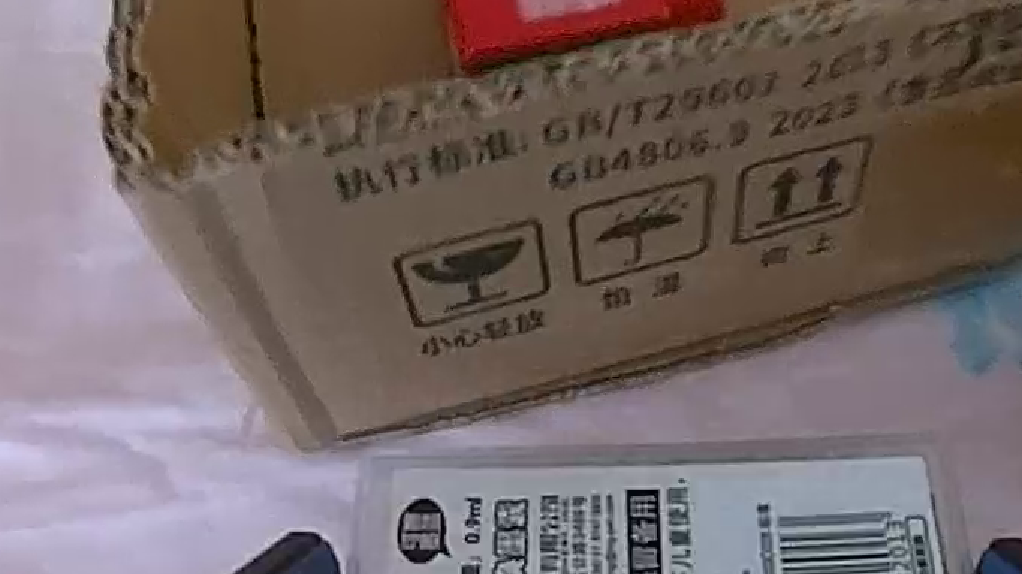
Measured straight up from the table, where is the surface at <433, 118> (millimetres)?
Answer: 74 mm
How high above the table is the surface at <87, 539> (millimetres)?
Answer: 0 mm
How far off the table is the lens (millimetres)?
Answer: 166 mm
